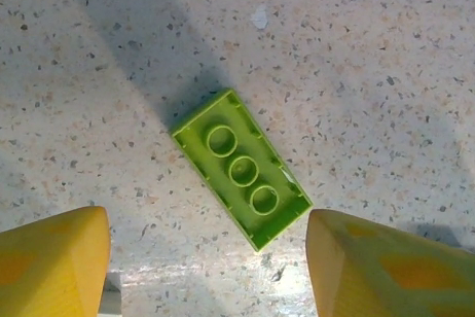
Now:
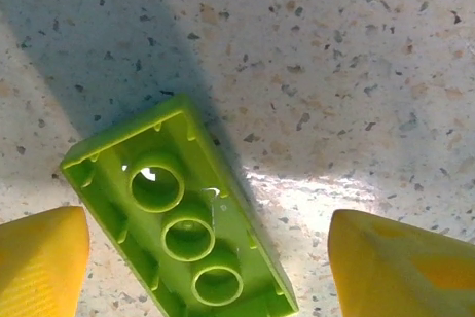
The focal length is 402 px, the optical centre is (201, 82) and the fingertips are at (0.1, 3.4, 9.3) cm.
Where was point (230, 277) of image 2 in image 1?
[270, 193]
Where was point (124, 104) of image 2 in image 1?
[190, 103]
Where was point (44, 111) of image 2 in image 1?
[144, 116]
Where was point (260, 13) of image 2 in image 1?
[254, 41]
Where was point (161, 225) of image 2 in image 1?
[227, 165]
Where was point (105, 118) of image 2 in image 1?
[180, 114]
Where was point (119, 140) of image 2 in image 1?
[197, 117]
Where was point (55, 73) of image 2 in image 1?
[149, 91]
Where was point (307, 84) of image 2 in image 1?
[285, 75]
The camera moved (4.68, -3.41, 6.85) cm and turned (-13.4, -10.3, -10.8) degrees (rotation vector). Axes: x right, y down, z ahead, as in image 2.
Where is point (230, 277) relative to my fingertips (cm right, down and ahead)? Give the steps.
Match in image 1: (270, 193)
Lens distortion: small
Corrected for the turn = (270, 193) rotated by (13.4, 10.3, 10.8) degrees = (329, 117)
Shift in y = 117 - 277 = -160 px
Pixels from centre = 117 - 82 = 35 px
Depth = (focal length · move down - pixels from centre · move ahead) / shift = (402 · (-3.41) - 35 · 6.85) / (-160) = (-1370.82 - 239.75) / (-160) = -1610.57 / (-160) = 10.1 cm
Right of the camera = (x - centre x) · depth / focal length = (230 - 201) · 10.1 / 402 = 0.7 cm
Down from the camera = (y - centre y) · depth / focal length = (277 - 82) · 10.1 / 402 = 4.9 cm
From the fingertips = (right, down, depth) - fingertips = (0.7, 4.9, 10.1) - (0.1, 3.4, 9.3) = (0.6, 1.5, 0.8) cm
Is that point where the fingertips would close? maybe
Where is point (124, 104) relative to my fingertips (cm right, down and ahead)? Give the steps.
Match in image 1: (190, 103)
Lens distortion: small
Corrected for the turn = (190, 103) rotated by (13.4, 10.3, 10.8) degrees = (268, 13)
Shift in x = 268 - 124 = 144 px
Pixels from centre = 268 - 201 = 67 px
Depth = (focal length · move right - pixels from centre · move ahead) / shift = (402 · 4.68 - 67 · 6.85) / 144 = (1881.36 - 458.95) / 144 = 1422.41 / 144 = 9.9 cm
Right of the camera = (x - centre x) · depth / focal length = (124 - 201) · 9.9 / 402 = -1.9 cm
Down from the camera = (y - centre y) · depth / focal length = (104 - 82) · 9.9 / 402 = 0.5 cm
From the fingertips = (right, down, depth) - fingertips = (-1.9, 0.5, 9.9) - (0.1, 3.4, 9.3) = (-2.0, -2.9, 0.6) cm
Is that point where the fingertips would close? no
